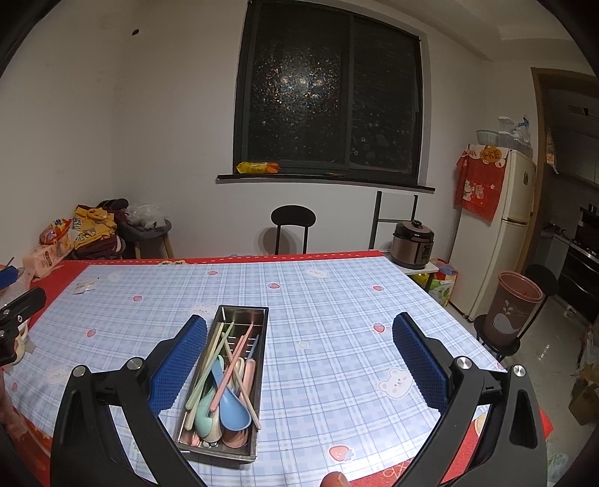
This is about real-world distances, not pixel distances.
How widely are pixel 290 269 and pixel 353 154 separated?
3.909ft

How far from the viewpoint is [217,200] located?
1322 mm

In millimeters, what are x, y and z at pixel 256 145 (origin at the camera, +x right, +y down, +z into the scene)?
(-264, -655, 1344)

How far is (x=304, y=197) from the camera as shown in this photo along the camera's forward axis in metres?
1.42

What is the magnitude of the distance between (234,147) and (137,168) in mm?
640

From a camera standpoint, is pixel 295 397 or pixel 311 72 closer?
pixel 295 397

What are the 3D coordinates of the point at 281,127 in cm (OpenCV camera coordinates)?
(-10.4, -78.0, 133.8)

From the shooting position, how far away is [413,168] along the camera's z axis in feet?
5.34

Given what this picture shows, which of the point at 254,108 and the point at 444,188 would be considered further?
the point at 444,188

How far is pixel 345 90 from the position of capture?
4.269 feet

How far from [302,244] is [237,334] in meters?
1.12

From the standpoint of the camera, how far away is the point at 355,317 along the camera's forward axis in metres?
0.47

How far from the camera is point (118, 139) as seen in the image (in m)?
1.01

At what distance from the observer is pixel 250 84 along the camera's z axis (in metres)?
1.17

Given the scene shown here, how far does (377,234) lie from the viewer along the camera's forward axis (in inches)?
64.24

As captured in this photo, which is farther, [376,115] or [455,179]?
[455,179]

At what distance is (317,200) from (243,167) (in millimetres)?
511

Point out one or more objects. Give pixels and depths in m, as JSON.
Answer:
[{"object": "mint-green spoon", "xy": [203, 413], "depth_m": 0.215}, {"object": "desk", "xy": [337, 299], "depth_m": 0.528}]
